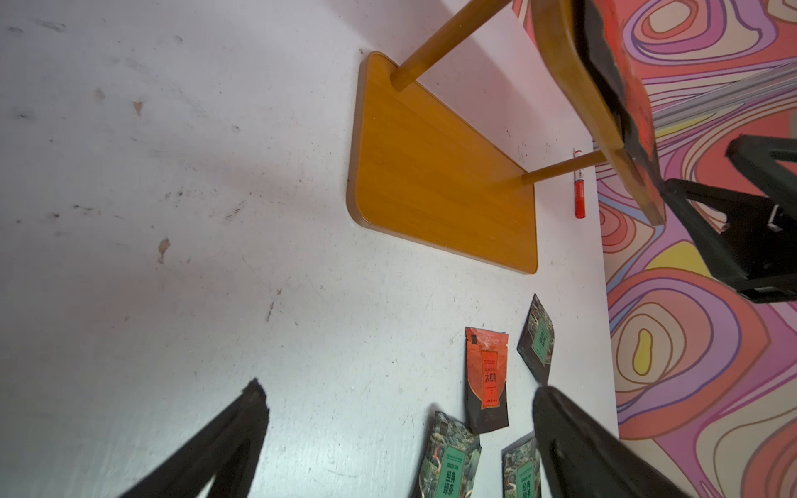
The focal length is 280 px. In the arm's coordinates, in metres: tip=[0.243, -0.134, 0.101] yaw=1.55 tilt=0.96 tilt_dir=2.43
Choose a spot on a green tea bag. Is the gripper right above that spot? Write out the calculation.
Green tea bag: pixel (449, 462)
Where the gripper would land: (293, 364)
Offset right in the picture: about 0.132 m
Offset up in the picture: about -0.085 m
Picture right, in the arm's axes = (cos(yaw), sin(yaw)) = (cos(1.55), sin(1.55)) = (0.021, 1.000)
Picture up, in the arm's axes = (-sin(yaw), cos(yaw)) = (-1.000, 0.021)
Move = offset right * picture right + offset up * picture up = 0.132 * (0.021, 1.000) + (-0.085) * (-1.000, 0.021) = (0.088, 0.130) m
Target = tip + move = (0.243, -0.134) + (0.088, 0.130) = (0.331, -0.004) m
Distance to move = sqrt(0.088^2 + 0.130^2) = 0.157 m
Lined up (within 0.02 m)? 0.157 >= 0.02, so no
